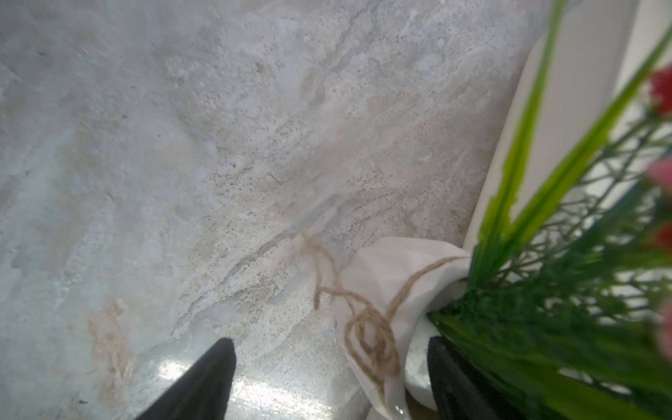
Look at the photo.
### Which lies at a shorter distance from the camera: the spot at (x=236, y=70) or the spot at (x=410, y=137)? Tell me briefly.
Should be the spot at (x=236, y=70).

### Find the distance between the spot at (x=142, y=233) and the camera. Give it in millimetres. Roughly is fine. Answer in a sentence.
The camera is 138mm from the spot at (x=142, y=233).

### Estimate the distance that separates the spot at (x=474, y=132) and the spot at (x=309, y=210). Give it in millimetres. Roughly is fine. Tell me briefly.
About 146mm apart.

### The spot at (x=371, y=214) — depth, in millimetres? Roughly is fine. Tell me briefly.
Maybe 169mm.

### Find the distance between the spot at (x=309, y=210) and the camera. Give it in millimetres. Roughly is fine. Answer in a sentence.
The spot at (x=309, y=210) sits about 159mm away.

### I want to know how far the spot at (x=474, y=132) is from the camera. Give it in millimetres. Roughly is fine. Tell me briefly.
189mm or so.

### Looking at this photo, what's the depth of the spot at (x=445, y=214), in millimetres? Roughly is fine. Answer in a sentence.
I'd estimate 182mm.

